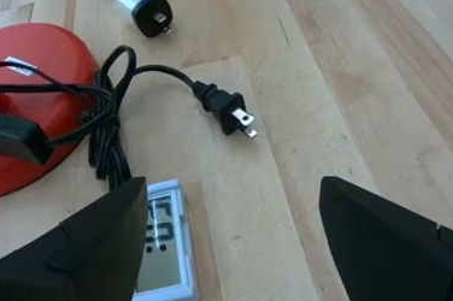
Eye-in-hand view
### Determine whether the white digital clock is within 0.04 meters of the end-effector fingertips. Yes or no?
No

